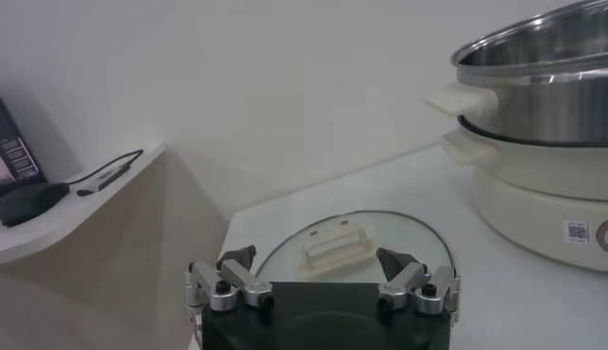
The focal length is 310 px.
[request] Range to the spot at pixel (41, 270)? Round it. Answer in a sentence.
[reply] Measured from the camera, the spot at pixel (41, 270) is 78 cm away.
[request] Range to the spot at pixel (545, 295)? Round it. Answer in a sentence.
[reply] Measured from the camera, the spot at pixel (545, 295) is 31 cm away.
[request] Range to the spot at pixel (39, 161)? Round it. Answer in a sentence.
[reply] Measured from the camera, the spot at pixel (39, 161) is 67 cm away.
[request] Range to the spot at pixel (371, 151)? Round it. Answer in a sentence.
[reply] Measured from the camera, the spot at pixel (371, 151) is 68 cm away.
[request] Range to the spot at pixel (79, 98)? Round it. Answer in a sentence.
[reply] Measured from the camera, the spot at pixel (79, 98) is 62 cm away.
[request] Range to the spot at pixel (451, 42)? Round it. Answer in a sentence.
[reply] Measured from the camera, the spot at pixel (451, 42) is 59 cm away.
